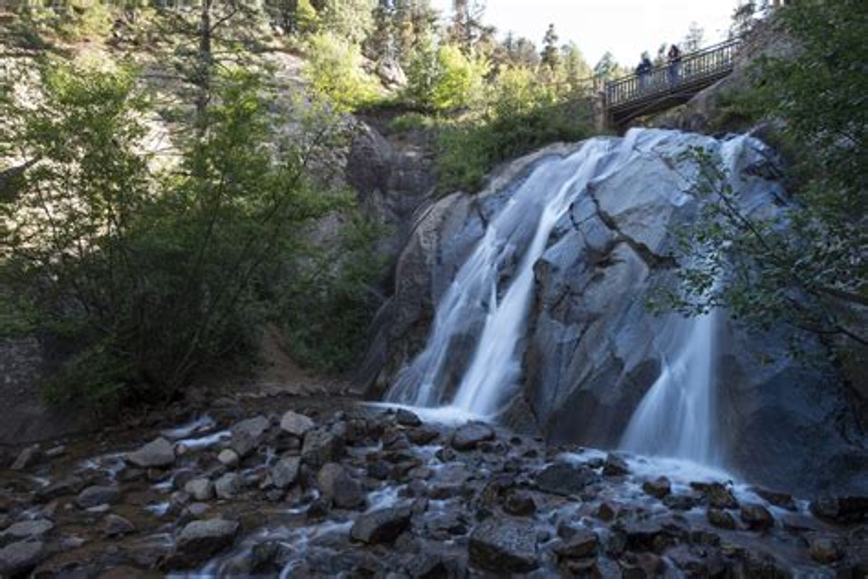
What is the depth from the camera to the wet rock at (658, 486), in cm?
589.1
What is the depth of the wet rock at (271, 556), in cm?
473.8
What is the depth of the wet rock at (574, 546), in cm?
469.9
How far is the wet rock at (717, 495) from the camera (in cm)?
559.0
